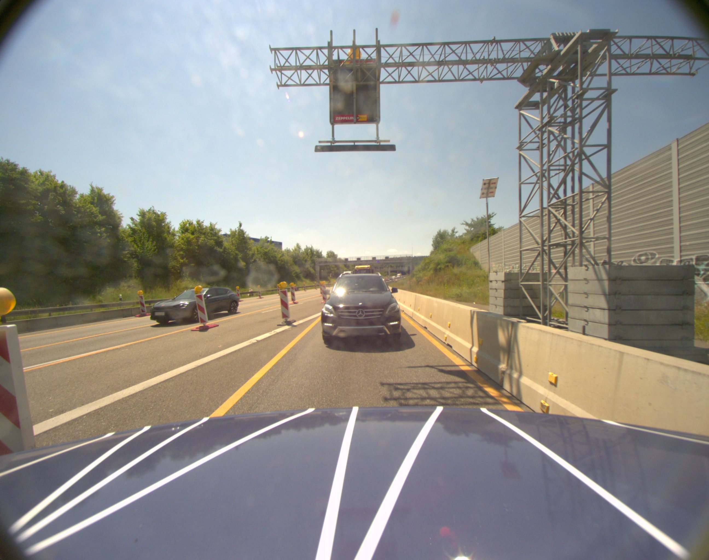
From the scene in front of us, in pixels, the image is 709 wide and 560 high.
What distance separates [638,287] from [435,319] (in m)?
3.70

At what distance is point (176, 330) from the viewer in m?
9.69

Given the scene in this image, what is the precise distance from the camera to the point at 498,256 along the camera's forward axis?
25845mm

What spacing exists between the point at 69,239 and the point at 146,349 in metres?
23.7

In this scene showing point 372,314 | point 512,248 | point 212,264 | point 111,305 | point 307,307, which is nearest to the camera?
point 372,314

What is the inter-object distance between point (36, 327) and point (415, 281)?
1421 inches

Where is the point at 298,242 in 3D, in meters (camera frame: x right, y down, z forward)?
(-18.27, -12.61, 79.15)

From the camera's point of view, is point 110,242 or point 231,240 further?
point 231,240

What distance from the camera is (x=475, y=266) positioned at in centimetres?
3176

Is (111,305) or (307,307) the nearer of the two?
(307,307)

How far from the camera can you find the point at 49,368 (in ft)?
18.2

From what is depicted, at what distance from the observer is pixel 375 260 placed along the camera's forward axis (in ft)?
220

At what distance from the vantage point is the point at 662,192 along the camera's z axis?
9.08 m

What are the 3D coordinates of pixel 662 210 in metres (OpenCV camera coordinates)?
(11.26, -2.64, 9.14)

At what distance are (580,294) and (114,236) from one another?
1458 inches

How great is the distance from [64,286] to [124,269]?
671cm

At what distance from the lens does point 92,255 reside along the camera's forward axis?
80.9ft

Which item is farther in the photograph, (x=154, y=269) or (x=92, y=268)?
(x=154, y=269)

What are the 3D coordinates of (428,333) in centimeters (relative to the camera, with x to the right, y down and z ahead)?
(202, 141, 693)

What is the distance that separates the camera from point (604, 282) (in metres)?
3.96

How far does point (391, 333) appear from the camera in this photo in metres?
6.04

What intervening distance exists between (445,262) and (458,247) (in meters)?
6.90

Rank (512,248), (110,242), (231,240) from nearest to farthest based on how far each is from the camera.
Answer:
(512,248) < (110,242) < (231,240)
